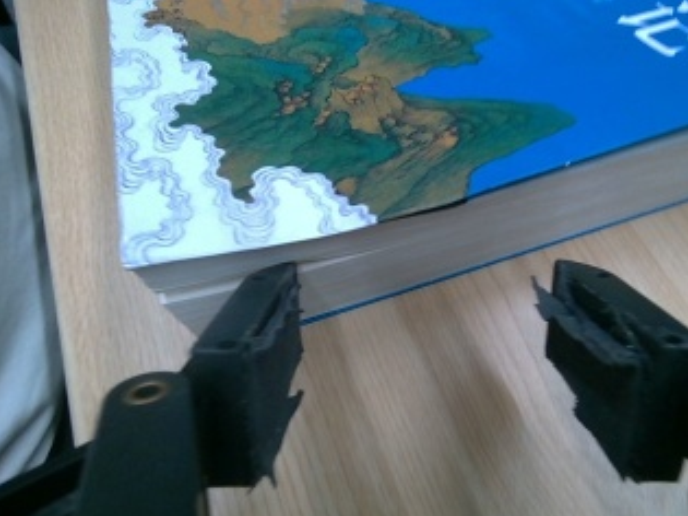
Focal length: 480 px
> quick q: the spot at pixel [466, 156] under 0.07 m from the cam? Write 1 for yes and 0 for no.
0
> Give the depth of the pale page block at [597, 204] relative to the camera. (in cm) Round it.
12 cm
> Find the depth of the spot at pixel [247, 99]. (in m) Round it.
0.10 m
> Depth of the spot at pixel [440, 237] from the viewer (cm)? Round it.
10 cm
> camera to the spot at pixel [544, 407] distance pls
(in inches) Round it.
4 in
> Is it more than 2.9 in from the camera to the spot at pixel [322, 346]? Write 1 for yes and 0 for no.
1
